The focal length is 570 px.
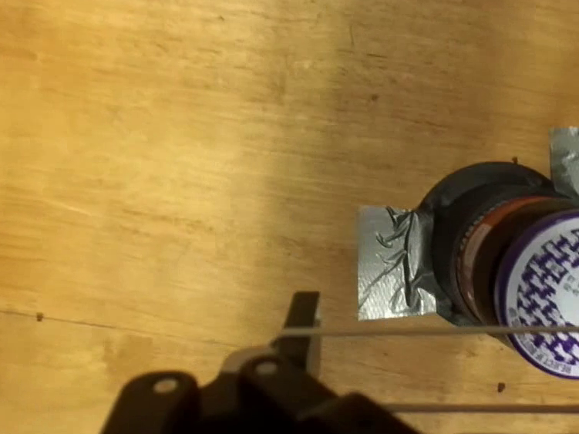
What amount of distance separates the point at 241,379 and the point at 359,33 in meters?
0.269

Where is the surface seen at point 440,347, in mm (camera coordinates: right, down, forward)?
(96, 83, 348)

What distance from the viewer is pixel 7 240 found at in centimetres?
37.0

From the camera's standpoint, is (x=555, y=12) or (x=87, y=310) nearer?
(x=555, y=12)

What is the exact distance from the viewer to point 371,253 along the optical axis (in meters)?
0.346

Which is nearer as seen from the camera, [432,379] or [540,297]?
[540,297]

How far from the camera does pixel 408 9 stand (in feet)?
1.086

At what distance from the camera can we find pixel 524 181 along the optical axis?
1.055 ft

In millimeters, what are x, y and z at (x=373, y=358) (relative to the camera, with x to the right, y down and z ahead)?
(53, 90, 353)

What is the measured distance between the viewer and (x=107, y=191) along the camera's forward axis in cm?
36.0

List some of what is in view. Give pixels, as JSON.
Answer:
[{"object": "rubber band", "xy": [389, 332]}]

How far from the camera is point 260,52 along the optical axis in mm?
342

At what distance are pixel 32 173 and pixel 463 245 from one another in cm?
25.9

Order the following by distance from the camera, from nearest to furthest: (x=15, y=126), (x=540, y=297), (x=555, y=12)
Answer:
(x=540, y=297) → (x=555, y=12) → (x=15, y=126)

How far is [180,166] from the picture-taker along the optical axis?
0.354 meters

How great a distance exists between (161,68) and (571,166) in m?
0.254

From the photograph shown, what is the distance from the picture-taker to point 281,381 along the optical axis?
0.347 feet

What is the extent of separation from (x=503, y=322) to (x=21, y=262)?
0.956 ft
